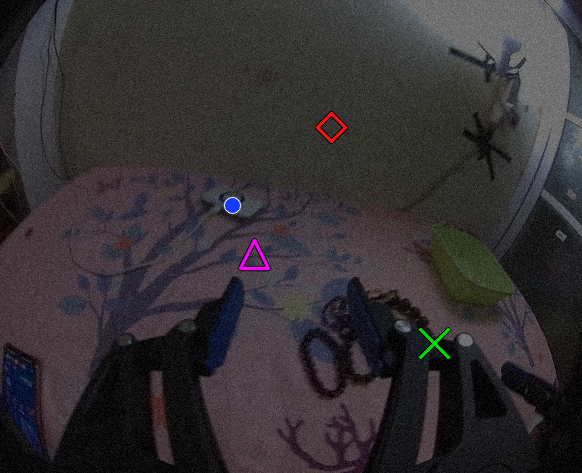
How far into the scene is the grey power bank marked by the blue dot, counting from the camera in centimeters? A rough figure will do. 33 centimeters
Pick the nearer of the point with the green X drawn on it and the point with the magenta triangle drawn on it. the point with the green X drawn on it
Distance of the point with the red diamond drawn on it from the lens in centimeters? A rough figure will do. 37 centimeters
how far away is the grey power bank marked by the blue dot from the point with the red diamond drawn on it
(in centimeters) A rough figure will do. 22 centimeters
